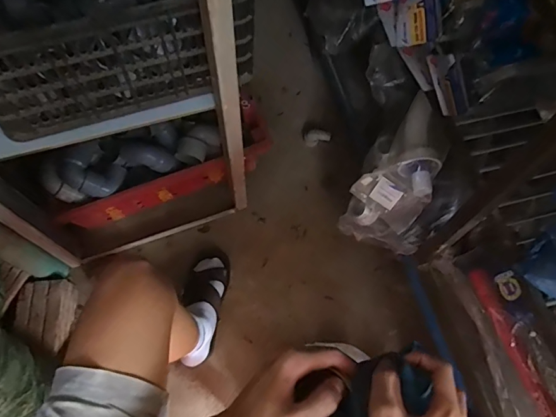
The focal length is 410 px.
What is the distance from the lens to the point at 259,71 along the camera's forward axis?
126.3cm

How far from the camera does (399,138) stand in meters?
0.805

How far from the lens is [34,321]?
2.998ft

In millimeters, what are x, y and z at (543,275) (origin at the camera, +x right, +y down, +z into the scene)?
(340, 86, 529)

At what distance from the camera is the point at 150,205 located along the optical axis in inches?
41.15

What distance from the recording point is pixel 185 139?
0.950 meters

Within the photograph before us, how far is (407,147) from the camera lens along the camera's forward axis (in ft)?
2.581

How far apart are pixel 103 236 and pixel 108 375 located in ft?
2.335

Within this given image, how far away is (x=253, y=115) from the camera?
3.353ft

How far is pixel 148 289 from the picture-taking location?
17.39 inches

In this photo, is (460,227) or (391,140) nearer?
(460,227)

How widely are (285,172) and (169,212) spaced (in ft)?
1.068

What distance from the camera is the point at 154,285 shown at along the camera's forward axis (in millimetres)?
451

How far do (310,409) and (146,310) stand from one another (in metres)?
0.194

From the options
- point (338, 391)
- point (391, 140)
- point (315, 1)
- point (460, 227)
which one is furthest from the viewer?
point (315, 1)

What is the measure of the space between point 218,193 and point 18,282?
1.600 ft

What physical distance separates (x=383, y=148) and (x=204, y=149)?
0.399 metres

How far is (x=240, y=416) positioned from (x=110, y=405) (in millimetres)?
121

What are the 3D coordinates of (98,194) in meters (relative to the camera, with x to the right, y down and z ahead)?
(-0.399, -0.032, 0.922)

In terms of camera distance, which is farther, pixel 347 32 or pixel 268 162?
pixel 268 162

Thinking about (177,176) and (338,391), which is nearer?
(338,391)

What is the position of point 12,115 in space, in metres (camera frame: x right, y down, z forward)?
(-0.420, -0.148, 0.659)

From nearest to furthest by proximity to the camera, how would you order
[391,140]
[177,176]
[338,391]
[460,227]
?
[338,391] → [460,227] → [391,140] → [177,176]
